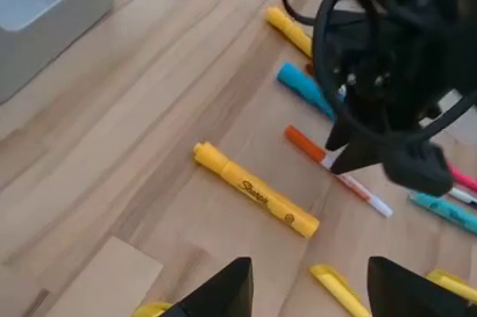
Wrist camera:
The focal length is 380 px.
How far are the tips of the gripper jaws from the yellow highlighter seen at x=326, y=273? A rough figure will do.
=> 0.21 m
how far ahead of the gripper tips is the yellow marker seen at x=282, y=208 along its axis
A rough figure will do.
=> 0.20 m
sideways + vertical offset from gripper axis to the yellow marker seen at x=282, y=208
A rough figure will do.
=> left: 0.01 m, down: 0.05 m
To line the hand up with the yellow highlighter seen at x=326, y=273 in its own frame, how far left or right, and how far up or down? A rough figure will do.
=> right: 0.03 m, down: 0.10 m
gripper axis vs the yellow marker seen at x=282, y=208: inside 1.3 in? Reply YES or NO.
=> NO
